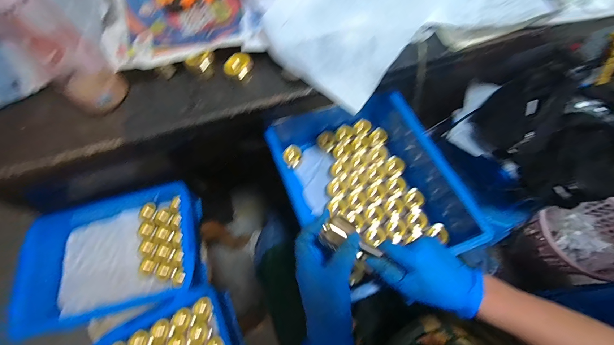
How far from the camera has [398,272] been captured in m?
0.318

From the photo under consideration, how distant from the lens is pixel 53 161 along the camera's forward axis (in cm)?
39.6

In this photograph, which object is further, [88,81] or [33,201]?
[33,201]

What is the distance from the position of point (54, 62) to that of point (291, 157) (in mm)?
389

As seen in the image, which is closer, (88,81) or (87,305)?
(88,81)

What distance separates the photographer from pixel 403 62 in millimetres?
455

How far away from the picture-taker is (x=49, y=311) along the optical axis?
1.854 ft

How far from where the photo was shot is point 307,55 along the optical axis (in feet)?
1.381

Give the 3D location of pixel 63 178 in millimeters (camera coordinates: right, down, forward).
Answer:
(-532, 12, 587)

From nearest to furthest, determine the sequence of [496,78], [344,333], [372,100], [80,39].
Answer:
1. [344,333]
2. [80,39]
3. [372,100]
4. [496,78]

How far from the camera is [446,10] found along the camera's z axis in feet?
1.557

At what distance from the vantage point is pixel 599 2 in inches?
18.41

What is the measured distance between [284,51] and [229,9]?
15.1 centimetres

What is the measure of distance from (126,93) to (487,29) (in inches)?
24.03

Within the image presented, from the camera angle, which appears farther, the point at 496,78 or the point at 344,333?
the point at 496,78

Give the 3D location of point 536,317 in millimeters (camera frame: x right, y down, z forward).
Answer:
(249, 158, 292)

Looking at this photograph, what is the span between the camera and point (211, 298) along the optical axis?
0.516 meters

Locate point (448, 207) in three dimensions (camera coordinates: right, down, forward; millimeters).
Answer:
(263, 66, 503)

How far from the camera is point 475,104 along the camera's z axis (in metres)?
0.649

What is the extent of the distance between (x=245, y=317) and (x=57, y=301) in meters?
0.558

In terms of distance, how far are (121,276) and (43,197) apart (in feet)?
0.791

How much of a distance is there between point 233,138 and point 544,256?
3.339 ft

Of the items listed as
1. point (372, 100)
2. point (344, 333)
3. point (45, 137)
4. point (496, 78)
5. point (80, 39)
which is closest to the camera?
point (344, 333)
